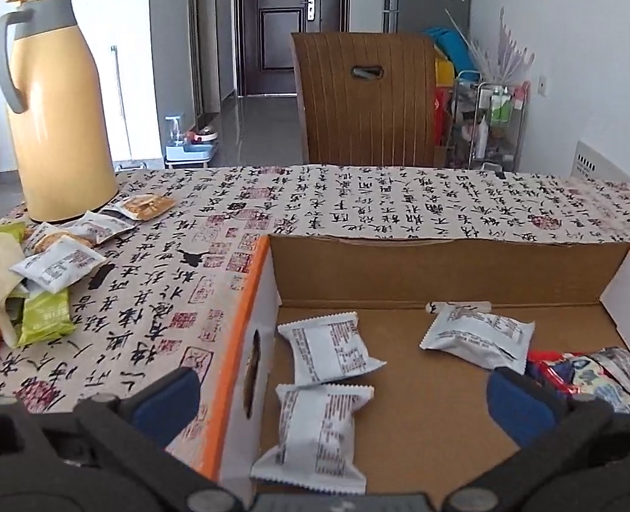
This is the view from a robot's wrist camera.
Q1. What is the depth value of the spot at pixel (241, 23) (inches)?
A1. ~164.6 in

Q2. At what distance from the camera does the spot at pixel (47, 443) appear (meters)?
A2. ~0.069 m

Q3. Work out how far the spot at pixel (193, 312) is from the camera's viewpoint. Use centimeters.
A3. ~37.1 cm

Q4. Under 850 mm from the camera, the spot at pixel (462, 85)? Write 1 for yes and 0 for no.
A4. 0

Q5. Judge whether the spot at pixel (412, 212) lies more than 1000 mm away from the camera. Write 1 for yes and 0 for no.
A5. 0

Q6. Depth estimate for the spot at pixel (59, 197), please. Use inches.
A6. ~20.3 in

